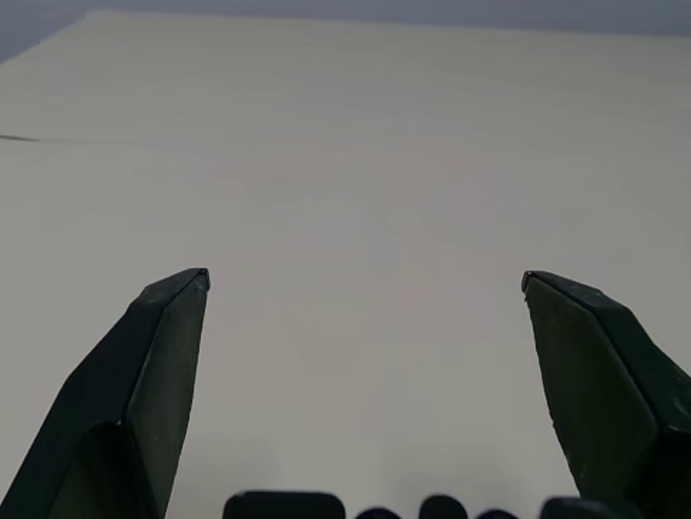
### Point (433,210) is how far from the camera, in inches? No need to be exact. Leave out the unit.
14

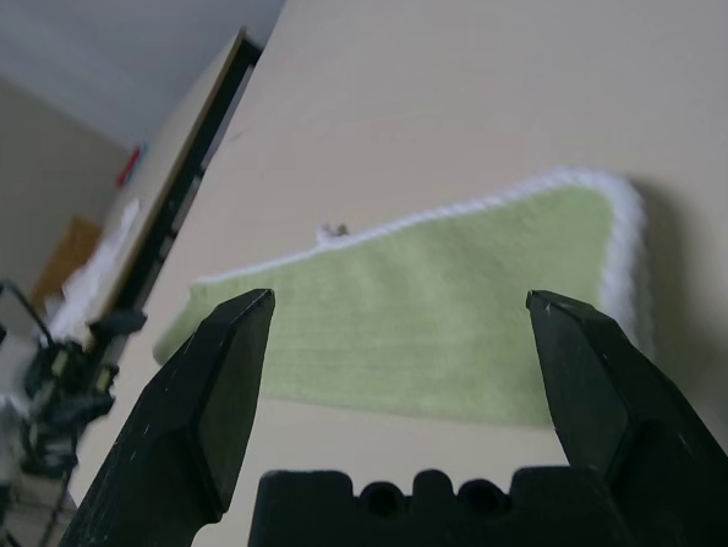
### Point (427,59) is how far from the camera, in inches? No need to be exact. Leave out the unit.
17

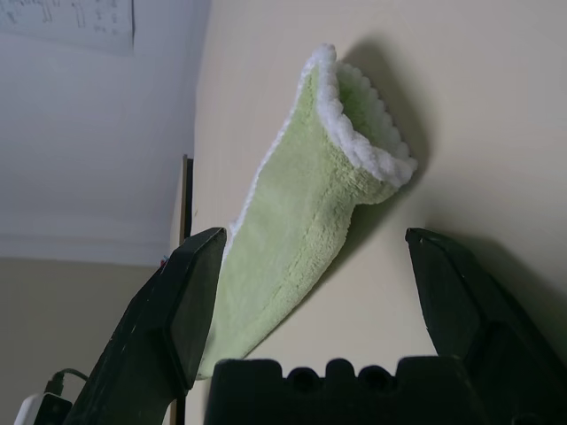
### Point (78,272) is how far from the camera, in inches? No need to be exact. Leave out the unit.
92

